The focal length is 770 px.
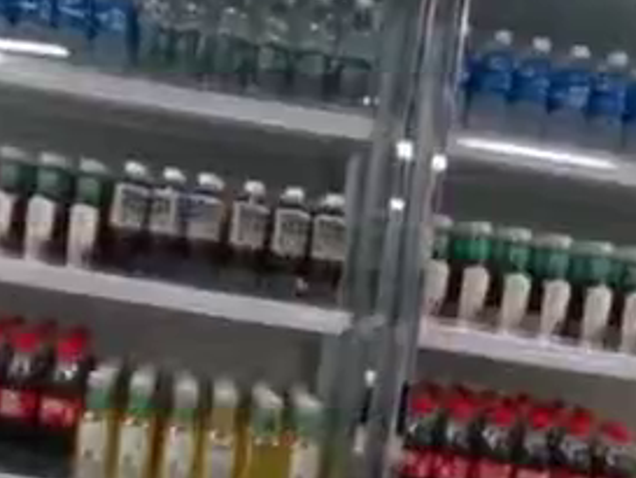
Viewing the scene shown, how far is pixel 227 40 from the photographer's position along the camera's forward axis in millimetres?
1410

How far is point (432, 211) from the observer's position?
1303mm

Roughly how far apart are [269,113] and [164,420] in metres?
0.572

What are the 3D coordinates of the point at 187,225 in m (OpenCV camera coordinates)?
(-0.231, -0.024, 1.343)

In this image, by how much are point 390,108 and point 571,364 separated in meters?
0.550

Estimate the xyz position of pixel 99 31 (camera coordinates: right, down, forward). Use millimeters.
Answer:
(-398, -373, 1389)

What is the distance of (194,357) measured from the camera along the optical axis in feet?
5.160

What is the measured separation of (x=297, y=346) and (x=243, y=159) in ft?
1.320

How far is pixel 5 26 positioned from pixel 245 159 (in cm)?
52.9

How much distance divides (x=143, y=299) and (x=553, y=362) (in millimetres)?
724

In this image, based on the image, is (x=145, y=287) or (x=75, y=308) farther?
(x=75, y=308)

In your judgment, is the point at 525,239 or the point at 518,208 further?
the point at 518,208

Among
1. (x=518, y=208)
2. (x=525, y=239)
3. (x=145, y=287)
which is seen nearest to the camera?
(x=145, y=287)

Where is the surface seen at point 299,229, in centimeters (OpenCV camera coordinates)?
(-3.8, -1.4, 138.5)

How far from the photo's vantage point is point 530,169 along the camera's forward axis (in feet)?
4.917

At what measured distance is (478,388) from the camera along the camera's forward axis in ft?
5.439

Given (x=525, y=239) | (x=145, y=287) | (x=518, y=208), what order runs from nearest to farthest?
(x=145, y=287) < (x=525, y=239) < (x=518, y=208)

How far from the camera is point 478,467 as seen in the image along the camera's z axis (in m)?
1.369

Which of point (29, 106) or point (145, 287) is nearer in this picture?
point (145, 287)

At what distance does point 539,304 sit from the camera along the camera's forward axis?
1454mm

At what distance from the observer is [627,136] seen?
61.52 inches

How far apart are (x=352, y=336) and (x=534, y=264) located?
37.5 cm

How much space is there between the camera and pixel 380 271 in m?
1.277
